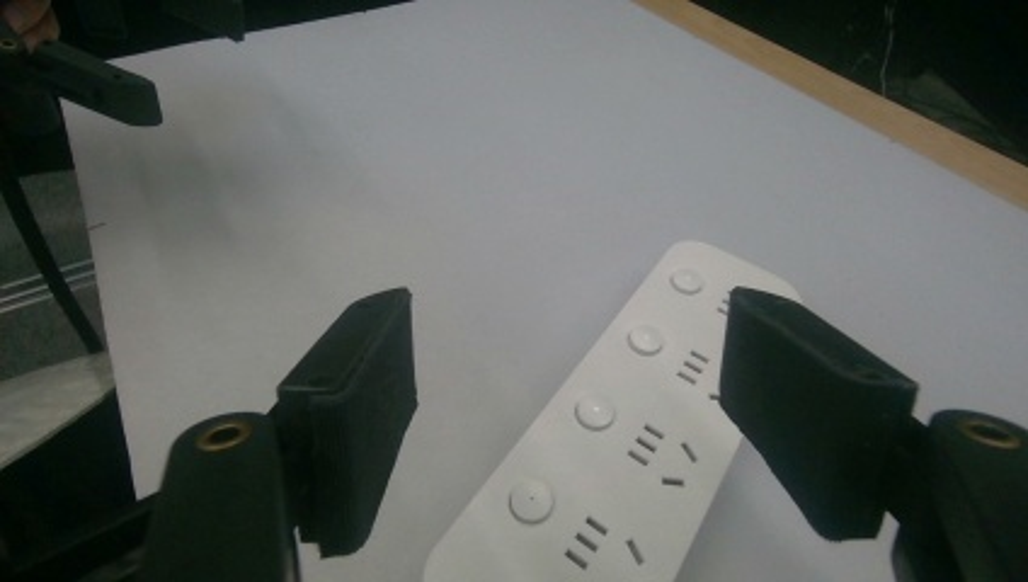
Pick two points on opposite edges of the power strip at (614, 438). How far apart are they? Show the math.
Actual span ≈ 6.5 cm
Edge pixels: (557, 394), (706, 511)
Span in the image = √((706 − 557)² + (511 − 394)²) = 189 px
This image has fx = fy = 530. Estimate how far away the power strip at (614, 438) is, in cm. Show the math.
Distance from the camera = focal length × actual span ÷ span in the image = 530 × 6.5 ÷ 189 = 18.2 cm
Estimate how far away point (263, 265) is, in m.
0.289
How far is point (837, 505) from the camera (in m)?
0.073
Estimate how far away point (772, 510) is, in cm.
21.2
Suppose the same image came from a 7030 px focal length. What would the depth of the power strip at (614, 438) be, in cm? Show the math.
Distance from the camera = focal length × actual span ÷ span in the image = 7030 × 6.5 ÷ 189 = 241.8 cm
